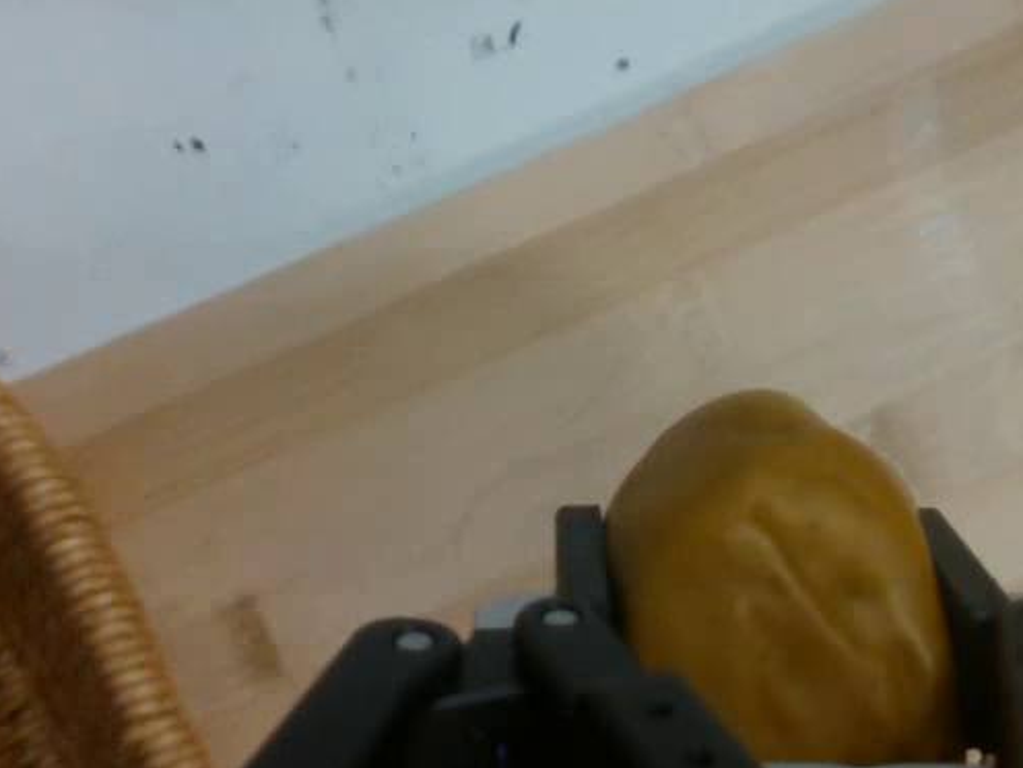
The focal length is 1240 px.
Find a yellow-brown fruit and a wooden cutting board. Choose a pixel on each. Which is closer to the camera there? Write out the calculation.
Yellow-brown fruit: at (772, 564), depth ≈ 15.0 cm
Wooden cutting board: at (922, 224), depth ≈ 31.0 cm
Depths: 15.0 < 31.0
Answer: yellow-brown fruit
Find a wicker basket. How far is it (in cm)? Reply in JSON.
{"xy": [15, 636], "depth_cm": 27.6}
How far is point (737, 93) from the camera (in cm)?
31.9
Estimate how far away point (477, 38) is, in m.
0.336
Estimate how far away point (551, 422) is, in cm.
30.1
